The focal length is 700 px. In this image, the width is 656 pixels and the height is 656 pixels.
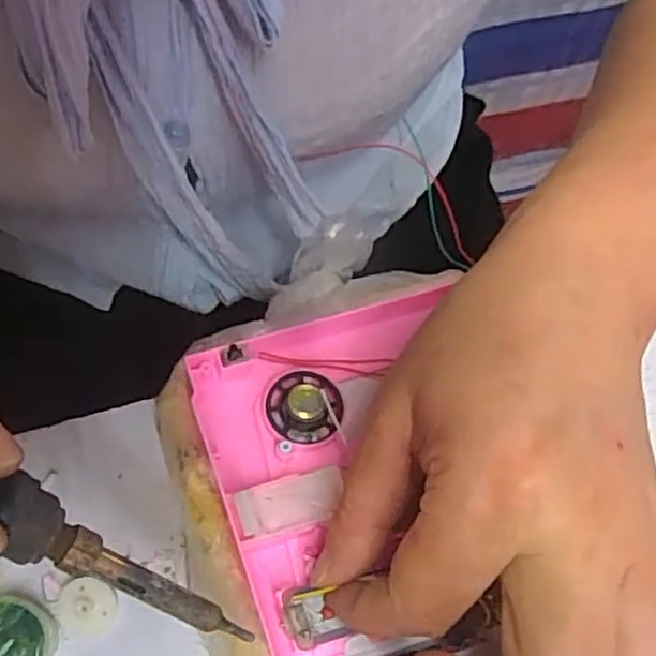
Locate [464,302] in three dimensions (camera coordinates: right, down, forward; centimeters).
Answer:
(3.7, -0.4, 20.7)

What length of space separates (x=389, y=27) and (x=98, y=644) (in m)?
0.243

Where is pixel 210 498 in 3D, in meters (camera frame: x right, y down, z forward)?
(-0.042, 0.061, 0.234)

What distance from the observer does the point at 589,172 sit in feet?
0.748

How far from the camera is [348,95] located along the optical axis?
0.277m

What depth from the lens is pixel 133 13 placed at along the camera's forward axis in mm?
231

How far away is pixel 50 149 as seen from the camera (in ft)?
0.821

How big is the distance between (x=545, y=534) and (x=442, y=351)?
0.056m

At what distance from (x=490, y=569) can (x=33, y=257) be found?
285 millimetres

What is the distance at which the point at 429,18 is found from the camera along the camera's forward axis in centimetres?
27.2

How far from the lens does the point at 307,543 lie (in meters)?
0.238

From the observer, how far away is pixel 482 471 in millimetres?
167

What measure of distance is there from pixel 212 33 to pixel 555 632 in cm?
19.2

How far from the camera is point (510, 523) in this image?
16.5 centimetres

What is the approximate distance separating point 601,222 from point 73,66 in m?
0.156

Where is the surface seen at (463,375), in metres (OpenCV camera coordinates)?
(0.033, 0.014, 0.185)

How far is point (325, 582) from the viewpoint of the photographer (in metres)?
0.204
